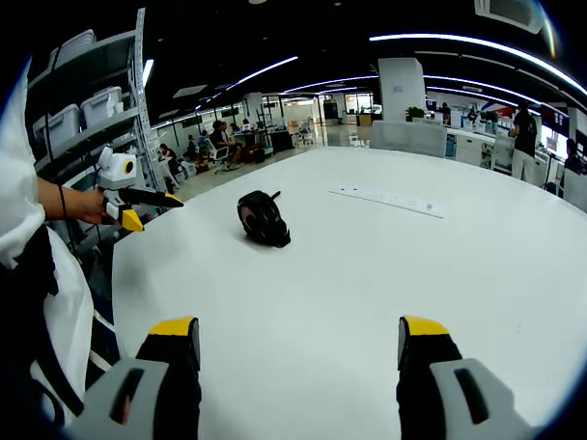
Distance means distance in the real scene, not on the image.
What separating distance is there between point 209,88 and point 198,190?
3356mm

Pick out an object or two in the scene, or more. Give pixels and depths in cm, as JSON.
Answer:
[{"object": "tape measure", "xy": [264, 219], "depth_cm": 33.6}]

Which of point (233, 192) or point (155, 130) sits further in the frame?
point (155, 130)

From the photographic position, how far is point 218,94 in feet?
16.675

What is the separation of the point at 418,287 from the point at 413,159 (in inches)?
27.91

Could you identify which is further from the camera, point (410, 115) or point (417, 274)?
point (410, 115)

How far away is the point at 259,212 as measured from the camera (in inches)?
13.13

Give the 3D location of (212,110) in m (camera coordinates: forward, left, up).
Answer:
(5.326, 2.515, 3.394)

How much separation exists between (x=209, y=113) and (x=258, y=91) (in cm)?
163.2

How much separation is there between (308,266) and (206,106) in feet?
21.920

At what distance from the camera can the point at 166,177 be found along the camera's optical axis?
3.689 m

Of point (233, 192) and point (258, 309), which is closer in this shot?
point (258, 309)

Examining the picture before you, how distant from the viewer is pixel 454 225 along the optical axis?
1.017 ft

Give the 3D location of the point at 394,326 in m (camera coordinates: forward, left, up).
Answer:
(0.182, -0.110, -0.117)

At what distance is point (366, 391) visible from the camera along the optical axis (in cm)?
12.7

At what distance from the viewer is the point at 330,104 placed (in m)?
5.136

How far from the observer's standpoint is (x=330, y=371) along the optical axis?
0.155m

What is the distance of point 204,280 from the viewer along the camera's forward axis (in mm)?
299
